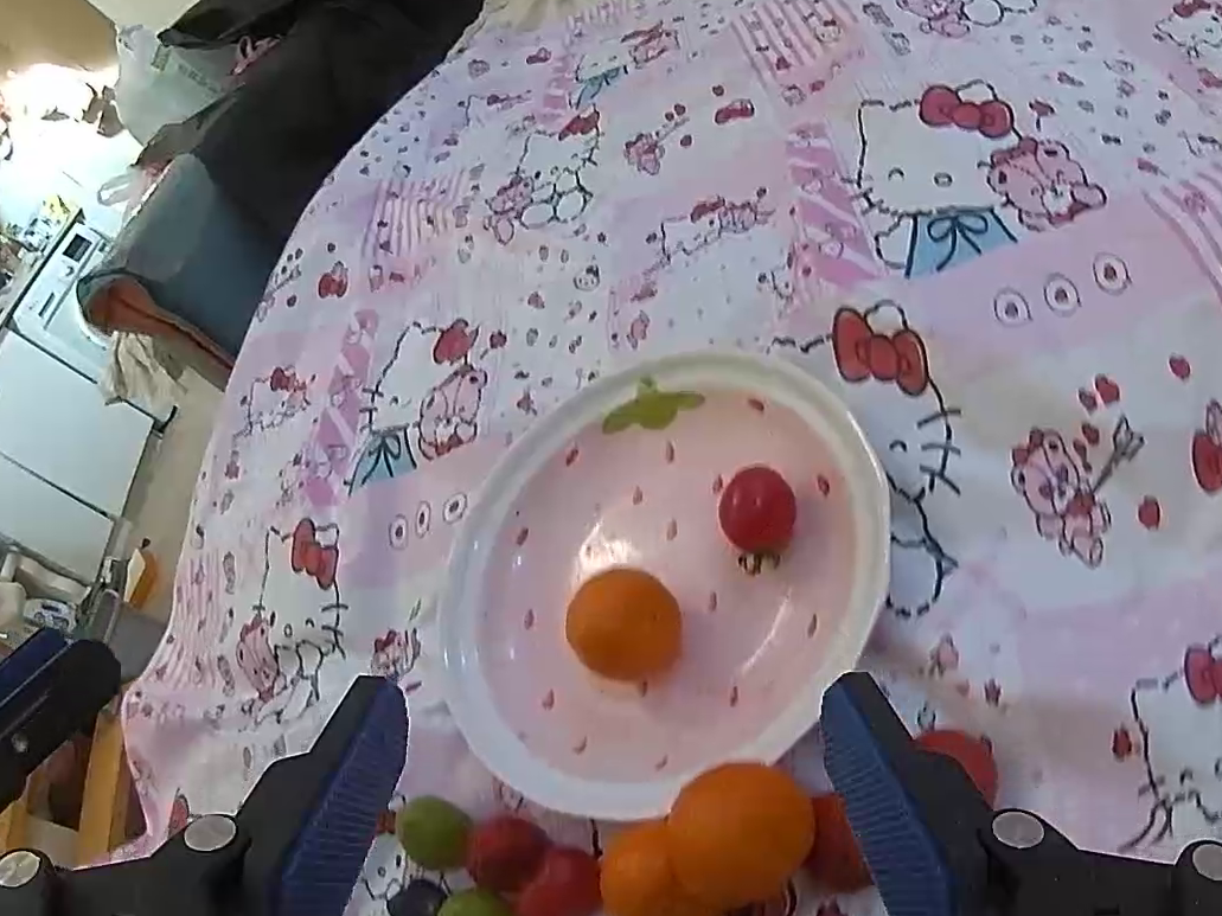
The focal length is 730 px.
Q1. To push the dark grape at pixel <415, 908> toward the orange fruit at pixel <622, 623>, which side of the dark grape at pixel <415, 908> does my hand go on, left or right, from the camera's view?
A1. left

Q2. If this camera image were flipped horizontally once, which side of the orange fruit at pixel <622, 623> would the dark grape at pixel <415, 908> be on: left or right?
A2. right

